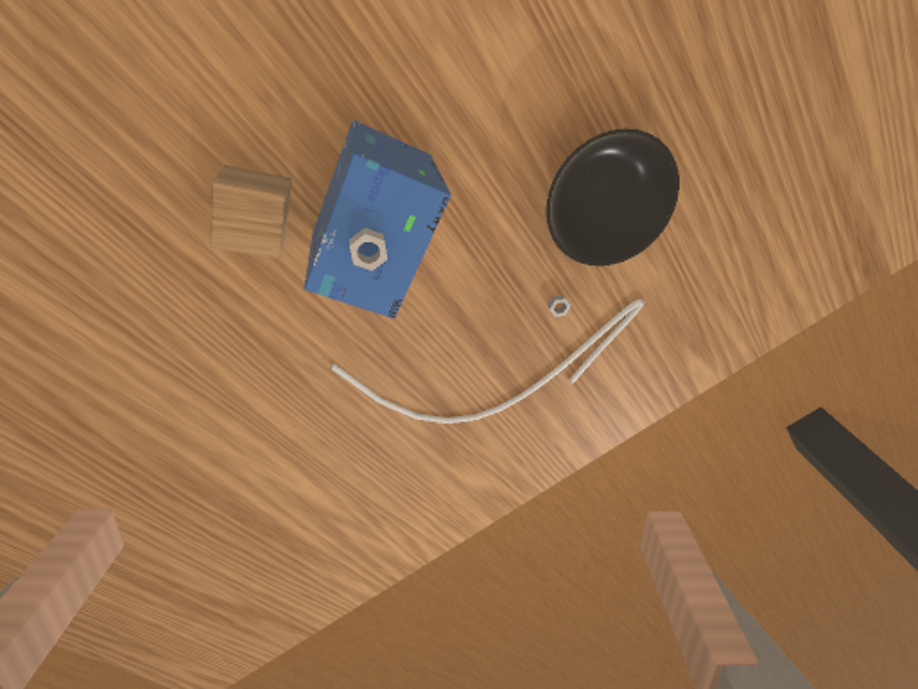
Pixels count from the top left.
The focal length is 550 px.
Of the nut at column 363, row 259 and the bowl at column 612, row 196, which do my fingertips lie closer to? the nut
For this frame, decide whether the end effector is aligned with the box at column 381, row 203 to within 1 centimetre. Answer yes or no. no
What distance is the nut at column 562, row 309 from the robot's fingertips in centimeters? 39.4 centimetres
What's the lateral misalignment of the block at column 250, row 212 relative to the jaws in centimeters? 11.6 centimetres to the left
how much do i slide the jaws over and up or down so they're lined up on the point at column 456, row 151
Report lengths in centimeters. 1.3 centimetres to the right; 2.0 centimetres up
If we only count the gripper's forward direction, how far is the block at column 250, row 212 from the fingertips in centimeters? 27.8 centimetres
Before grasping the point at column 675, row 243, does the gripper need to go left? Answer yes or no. no
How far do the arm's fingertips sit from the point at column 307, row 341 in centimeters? 37.5 centimetres
